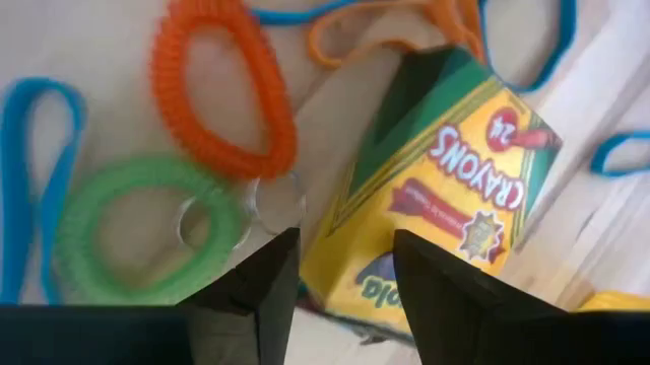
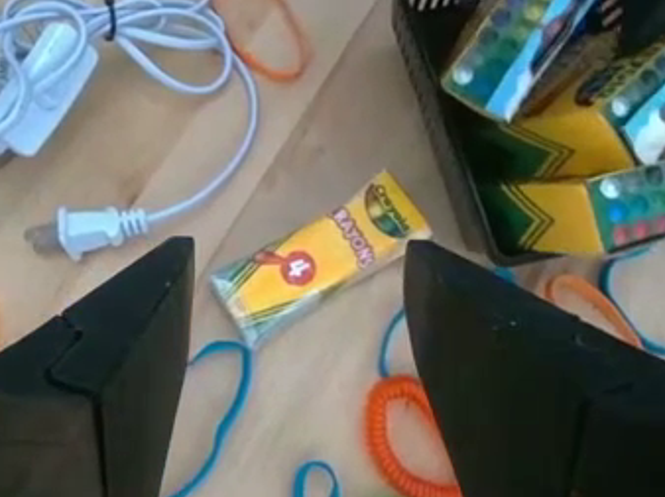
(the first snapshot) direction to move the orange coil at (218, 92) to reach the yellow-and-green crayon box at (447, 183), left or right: right
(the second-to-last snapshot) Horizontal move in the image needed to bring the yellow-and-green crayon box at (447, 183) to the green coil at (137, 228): left.
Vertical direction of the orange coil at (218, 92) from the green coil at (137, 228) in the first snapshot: up
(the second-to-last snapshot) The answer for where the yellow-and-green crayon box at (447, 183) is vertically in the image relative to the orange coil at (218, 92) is down.
